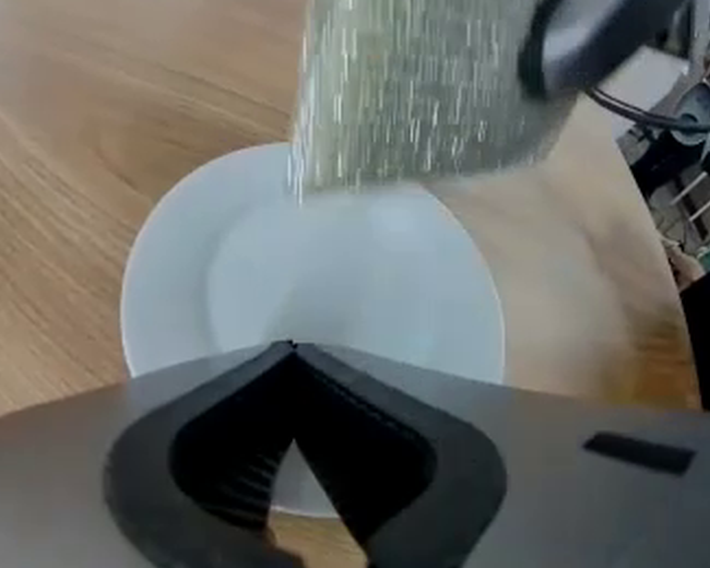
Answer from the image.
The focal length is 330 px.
**Question:** How far from the camera would you say the white plate located at x=352, y=291 is?
A. 0.148 m B. 0.101 m
**Answer:** A

**Question:** Work out how far the white plate located at x=352, y=291 is from point x=73, y=36.
A. 0.286 m B. 0.581 m
**Answer:** A

**Question:** Guess how far point x=77, y=269 is from the lens.
A. 0.210 m B. 0.107 m C. 0.054 m D. 0.413 m
**Answer:** B

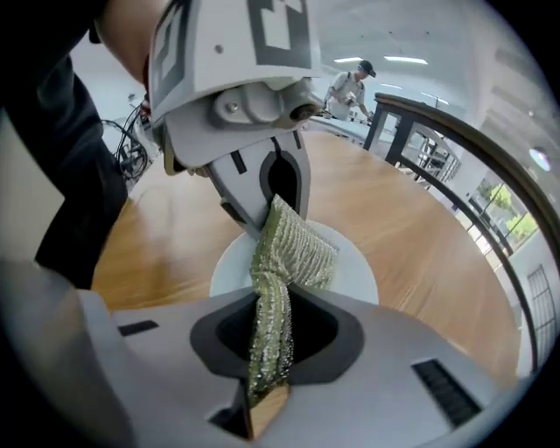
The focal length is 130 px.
**Question:** How far from the camera would you say the plate located at x=354, y=267 is?
A. 0.031 m B. 0.063 m C. 0.126 m
**Answer:** C

**Question:** Work out how far the plate located at x=354, y=267 is from point x=369, y=140.
A. 0.729 m B. 0.336 m C. 0.495 m D. 0.228 m
**Answer:** A

**Question:** Guess how far point x=346, y=210 is from the lens.
A. 0.202 m B. 0.121 m
**Answer:** A

